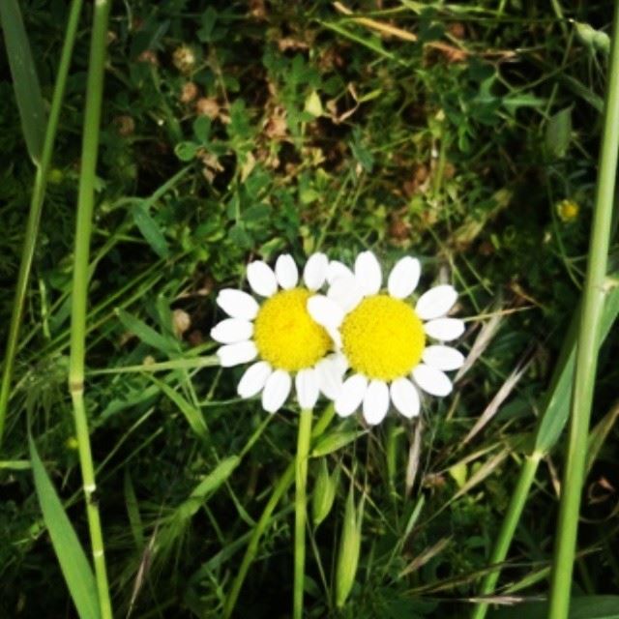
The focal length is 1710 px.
I'm about to grab the round yellow disc floret located at 383,338. How wide is it?
~15 millimeters
how long is the thing, the pair of daisies located at 340,335
~44 millimeters
Grasp planning: width of the daisy flower located at 387,337?
~30 millimeters
How wide is the thin green stem located at 266,517, so I know how far to open the claw?
~2 millimeters
